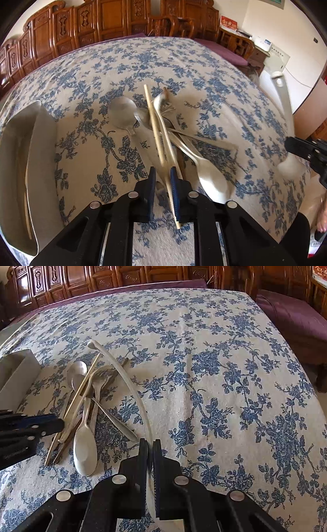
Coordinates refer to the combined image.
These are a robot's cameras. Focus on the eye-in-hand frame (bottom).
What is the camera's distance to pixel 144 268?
3.323 feet

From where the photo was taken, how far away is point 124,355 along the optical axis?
1.030 ft

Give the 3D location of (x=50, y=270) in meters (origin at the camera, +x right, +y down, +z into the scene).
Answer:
(-0.971, -1.157, 1.023)

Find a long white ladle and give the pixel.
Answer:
(131,386)

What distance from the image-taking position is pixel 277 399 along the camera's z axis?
8.83 inches

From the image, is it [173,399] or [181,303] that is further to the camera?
[181,303]

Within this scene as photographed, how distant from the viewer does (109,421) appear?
224mm

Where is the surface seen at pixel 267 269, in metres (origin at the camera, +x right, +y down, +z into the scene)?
(0.757, -0.904, 0.844)

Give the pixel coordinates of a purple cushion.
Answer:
(301, 319)

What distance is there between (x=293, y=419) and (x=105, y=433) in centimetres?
25.7

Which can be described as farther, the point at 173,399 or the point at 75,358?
the point at 75,358

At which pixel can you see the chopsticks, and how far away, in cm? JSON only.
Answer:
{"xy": [89, 372], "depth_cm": 26.0}

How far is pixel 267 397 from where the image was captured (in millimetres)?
228

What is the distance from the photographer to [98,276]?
106.7 cm

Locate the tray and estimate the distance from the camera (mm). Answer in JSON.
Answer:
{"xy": [15, 376], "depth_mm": 243}

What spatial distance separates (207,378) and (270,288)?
4.044 feet

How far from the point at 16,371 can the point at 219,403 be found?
0.352m

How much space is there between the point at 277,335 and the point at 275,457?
306mm

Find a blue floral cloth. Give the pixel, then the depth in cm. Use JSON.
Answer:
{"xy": [222, 368], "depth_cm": 27.2}

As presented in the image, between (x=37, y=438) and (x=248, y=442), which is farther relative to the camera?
(x=248, y=442)

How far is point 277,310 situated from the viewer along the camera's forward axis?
2.045 feet

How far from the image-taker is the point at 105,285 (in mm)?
1117
